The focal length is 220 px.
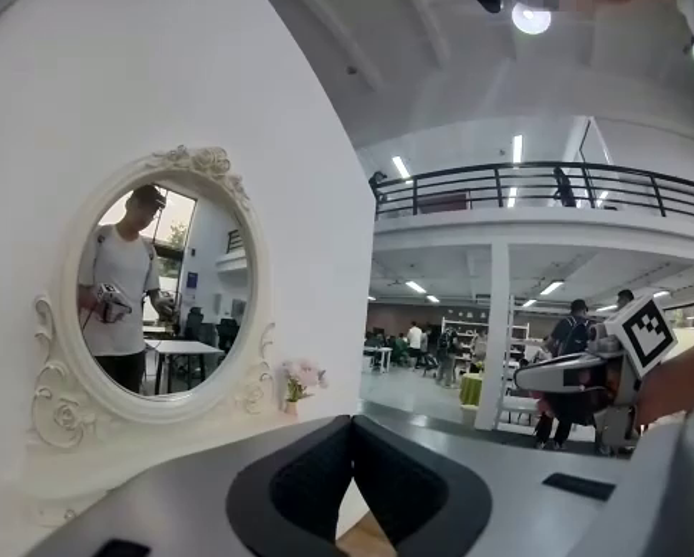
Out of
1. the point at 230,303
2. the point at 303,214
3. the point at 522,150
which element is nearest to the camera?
the point at 230,303

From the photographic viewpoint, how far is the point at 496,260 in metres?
2.408

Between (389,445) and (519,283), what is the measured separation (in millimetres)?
4809

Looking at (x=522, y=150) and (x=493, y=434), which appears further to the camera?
(x=522, y=150)

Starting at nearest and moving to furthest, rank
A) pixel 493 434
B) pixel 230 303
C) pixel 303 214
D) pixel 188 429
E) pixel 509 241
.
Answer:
pixel 188 429 → pixel 230 303 → pixel 303 214 → pixel 493 434 → pixel 509 241

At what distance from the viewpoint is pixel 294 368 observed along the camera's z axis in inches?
26.09

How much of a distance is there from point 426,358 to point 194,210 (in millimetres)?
4744

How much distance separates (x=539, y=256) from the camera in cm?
255.2

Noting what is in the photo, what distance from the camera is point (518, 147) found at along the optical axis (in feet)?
11.573

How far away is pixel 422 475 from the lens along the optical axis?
5.4 cm

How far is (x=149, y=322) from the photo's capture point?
0.418m

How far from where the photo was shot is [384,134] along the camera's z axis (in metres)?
4.110

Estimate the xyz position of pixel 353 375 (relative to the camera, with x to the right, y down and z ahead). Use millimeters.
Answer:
(35, 548, 1141)

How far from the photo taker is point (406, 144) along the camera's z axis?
4.232m

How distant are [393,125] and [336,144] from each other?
3.840 m

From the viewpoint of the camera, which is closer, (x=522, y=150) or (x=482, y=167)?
(x=482, y=167)

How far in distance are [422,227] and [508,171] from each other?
1.674m

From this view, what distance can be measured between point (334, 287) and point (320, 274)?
0.402ft

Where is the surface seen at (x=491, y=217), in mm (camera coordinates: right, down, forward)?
(1864, -848, 2516)

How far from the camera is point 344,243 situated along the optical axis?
1.090 metres

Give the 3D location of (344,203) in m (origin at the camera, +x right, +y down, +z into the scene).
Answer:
(-0.012, -0.388, 1.101)

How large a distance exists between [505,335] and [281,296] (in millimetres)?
2630

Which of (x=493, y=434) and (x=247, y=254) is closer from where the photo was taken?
(x=247, y=254)
